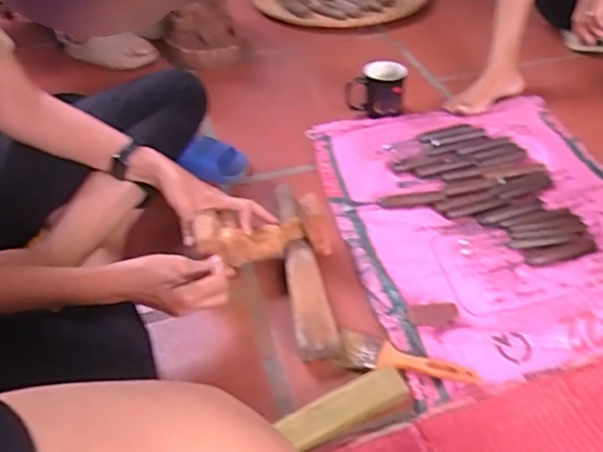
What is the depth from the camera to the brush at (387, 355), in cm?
71.1
